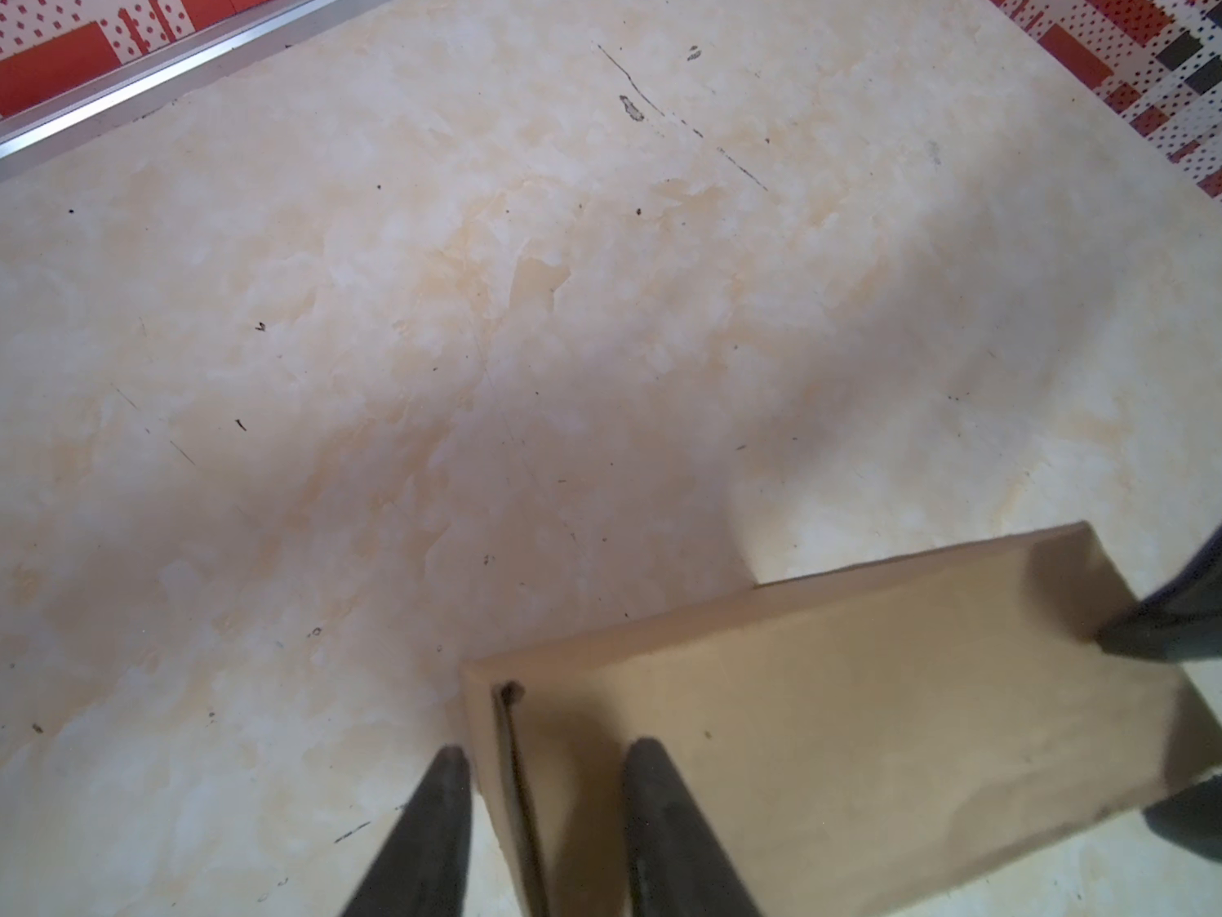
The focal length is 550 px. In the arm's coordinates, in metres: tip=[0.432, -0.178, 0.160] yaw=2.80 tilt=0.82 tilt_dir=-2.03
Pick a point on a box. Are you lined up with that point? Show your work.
Box: pixel (897, 718)
Where the gripper would land if lowered vertically: (542, 780)
Gap right in the picture ≈ 0.070 m
Gap up in the picture ≈ 0.008 m
Picture right, in the arm's axes = (cos(yaw), sin(yaw)) = (cos(2.80), sin(2.80)) = (-0.942, 0.335)
Picture up, in the arm's axes = (-sin(yaw), cos(yaw)) = (-0.335, -0.942)
Move = gap right × picture right + gap up × picture up = 0.070 × (-0.942, 0.335) + 0.008 × (-0.335, -0.942) = (-0.069, 0.016) m
Goal = tip + move = (0.432, -0.178) + (-0.069, 0.016) = (0.363, -0.162) m
Distance to move = √((-0.069)² + 0.016²) = 0.071 m
Lined up (within 0.02 m)? 0.071 ≥ 0.02, so no
